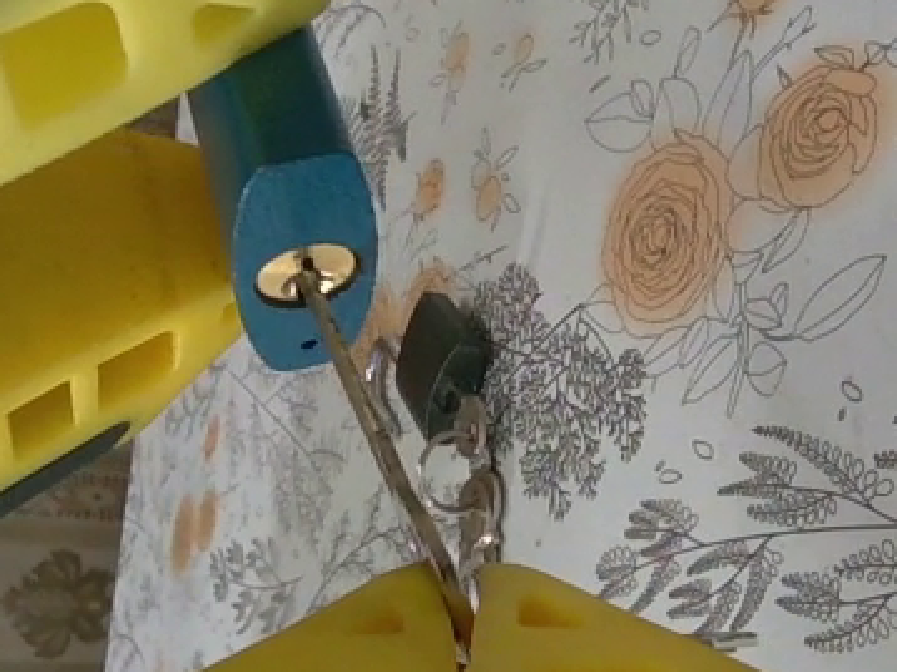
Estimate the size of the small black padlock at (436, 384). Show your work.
Physical span ≈ 3.5 cm
Opposite edges: (423, 436), (456, 307)
Span in the image = √((456 − 423)² + (436 − 307)²) = 133 px
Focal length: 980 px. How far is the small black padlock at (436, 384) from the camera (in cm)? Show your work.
Depth = focal length × physical span / span in the image = 980 × 3.5 / 133 = 25.8 cm
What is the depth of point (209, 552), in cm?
44.2
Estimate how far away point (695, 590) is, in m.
0.177
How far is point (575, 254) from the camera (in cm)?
23.2
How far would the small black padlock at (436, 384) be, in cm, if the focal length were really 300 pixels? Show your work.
Depth = focal length × physical span / span in the image = 300 × 3.5 / 133 = 7.9 cm
